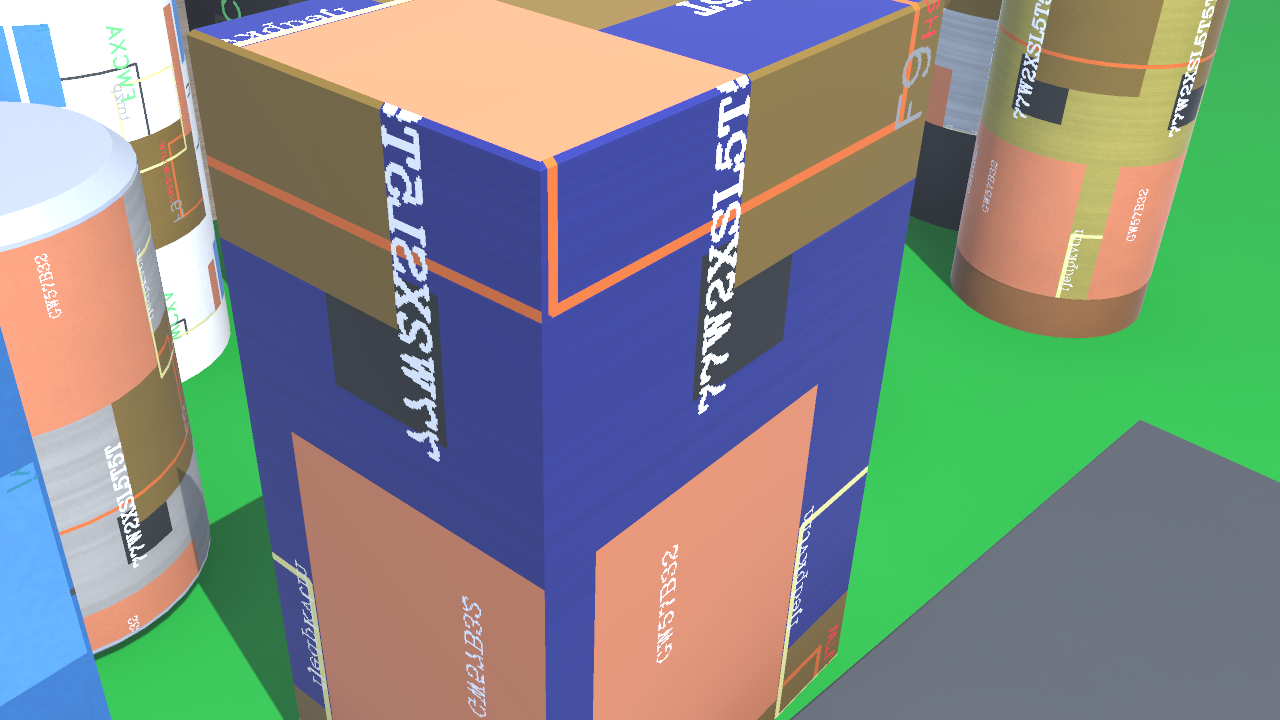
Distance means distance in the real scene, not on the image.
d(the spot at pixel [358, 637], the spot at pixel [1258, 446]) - 27.9 cm.
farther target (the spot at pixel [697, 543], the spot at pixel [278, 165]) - The spot at pixel [697, 543].
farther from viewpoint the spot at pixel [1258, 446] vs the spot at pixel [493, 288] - The spot at pixel [1258, 446].
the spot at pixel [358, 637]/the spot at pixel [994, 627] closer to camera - The spot at pixel [358, 637].
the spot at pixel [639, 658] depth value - 21.1 cm.
